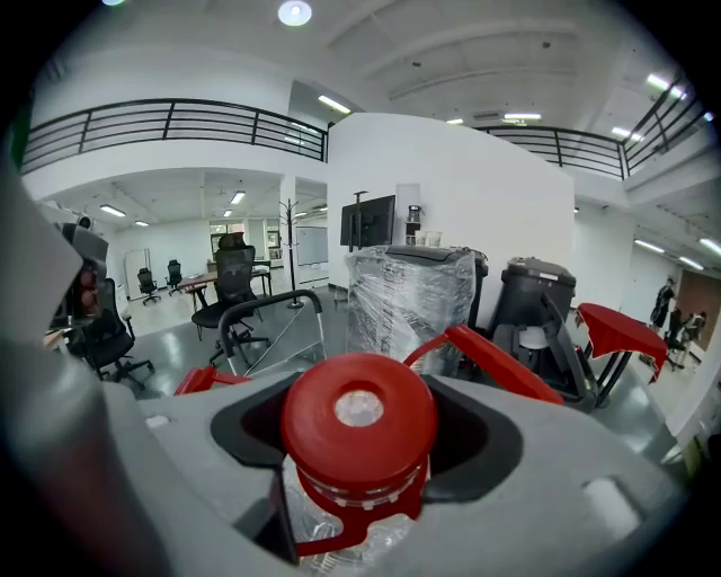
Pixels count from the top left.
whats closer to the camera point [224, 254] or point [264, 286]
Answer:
Point [224, 254]
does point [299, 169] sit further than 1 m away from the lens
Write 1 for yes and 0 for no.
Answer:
1
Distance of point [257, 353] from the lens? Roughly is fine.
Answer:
1.5 m
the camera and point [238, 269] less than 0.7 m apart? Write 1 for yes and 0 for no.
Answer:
0
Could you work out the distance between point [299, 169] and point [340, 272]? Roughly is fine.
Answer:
2.2 m
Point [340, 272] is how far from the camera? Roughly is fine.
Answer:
3.5 m
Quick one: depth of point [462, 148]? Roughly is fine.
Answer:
1.5 m
